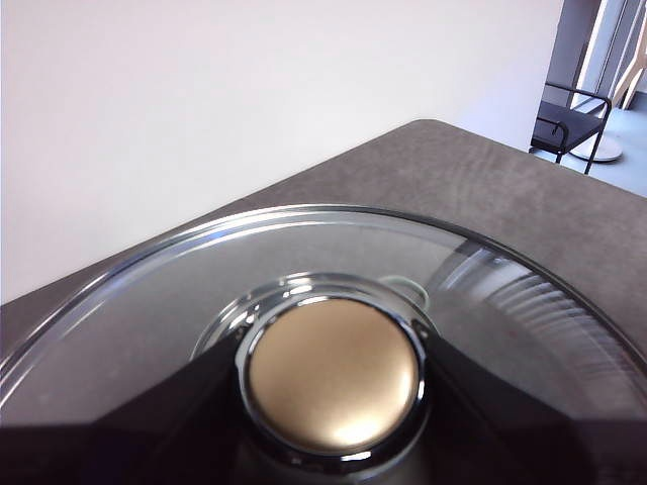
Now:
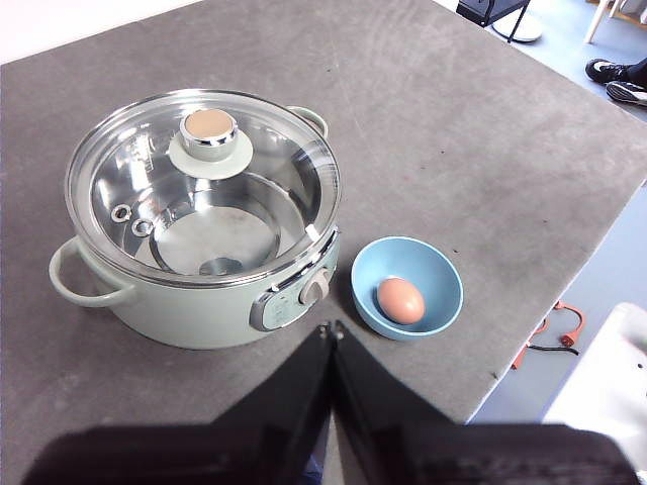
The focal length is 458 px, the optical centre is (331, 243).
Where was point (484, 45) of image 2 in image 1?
[572, 184]
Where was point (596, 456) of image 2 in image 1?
on the gripper
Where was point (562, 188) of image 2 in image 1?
out of view
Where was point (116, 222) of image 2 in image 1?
hidden
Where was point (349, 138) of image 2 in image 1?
hidden
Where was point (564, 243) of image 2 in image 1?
out of view
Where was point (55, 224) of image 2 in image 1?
hidden
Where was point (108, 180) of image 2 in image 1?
hidden
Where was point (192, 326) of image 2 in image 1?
out of view
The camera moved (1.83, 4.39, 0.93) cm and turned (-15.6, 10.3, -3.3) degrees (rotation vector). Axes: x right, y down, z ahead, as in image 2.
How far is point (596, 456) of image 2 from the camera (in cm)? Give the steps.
Same point in image 1: it moves with the camera, so can't triangulate
Depth ~ 5.3 cm
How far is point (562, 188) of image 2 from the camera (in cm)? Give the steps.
Same point in image 1: out of view, so can't triangulate
Depth ~ 68.2 cm
